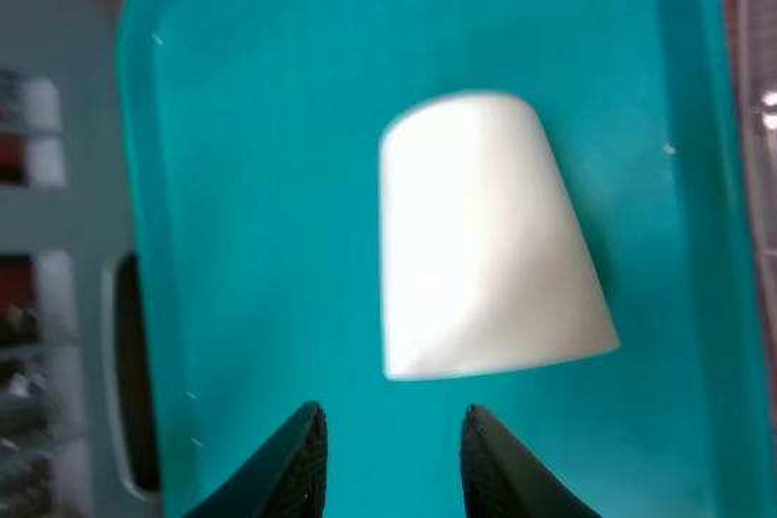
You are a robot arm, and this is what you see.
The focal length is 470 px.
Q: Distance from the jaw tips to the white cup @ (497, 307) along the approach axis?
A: I'd say 5 centimetres.
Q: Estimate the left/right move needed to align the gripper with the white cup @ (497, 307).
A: About 3 centimetres to the right, I think.
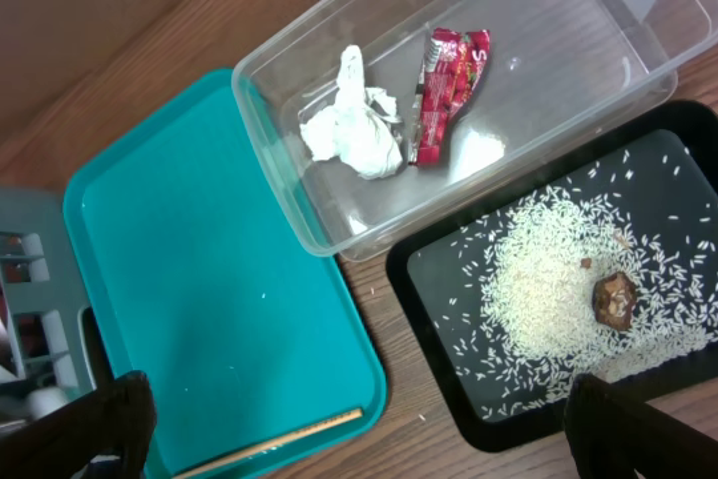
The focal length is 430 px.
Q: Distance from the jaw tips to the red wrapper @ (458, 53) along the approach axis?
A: I'd say 34 centimetres.
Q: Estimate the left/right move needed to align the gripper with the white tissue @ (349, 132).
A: About 1 centimetre to the left, I think.
